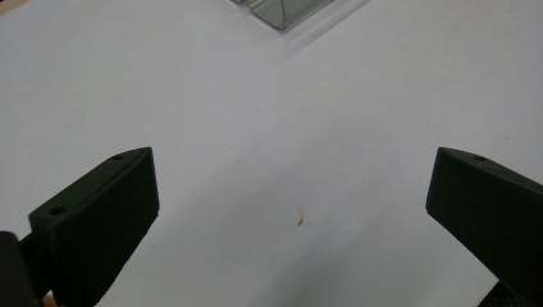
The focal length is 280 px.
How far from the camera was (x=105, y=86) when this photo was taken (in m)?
0.238

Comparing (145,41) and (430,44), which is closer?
(430,44)

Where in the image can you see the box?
(286, 9)

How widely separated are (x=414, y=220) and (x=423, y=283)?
0.031 meters

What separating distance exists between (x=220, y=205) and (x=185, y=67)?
0.131 meters

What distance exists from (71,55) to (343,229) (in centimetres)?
29.4

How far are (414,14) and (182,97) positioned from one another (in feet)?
0.658

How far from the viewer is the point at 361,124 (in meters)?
0.184

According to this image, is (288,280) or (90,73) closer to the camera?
(288,280)

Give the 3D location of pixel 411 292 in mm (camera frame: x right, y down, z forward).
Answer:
(69, 68, 134)

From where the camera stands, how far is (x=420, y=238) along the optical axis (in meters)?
0.145

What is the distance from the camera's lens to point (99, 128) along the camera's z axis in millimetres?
215

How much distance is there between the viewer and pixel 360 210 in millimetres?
157

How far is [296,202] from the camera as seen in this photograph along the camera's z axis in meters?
0.164

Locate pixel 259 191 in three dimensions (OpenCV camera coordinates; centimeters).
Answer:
(-0.7, 2.4, 17.1)

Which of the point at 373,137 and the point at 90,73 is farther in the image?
the point at 90,73

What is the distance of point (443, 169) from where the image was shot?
84mm

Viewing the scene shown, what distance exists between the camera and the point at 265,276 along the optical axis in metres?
0.147
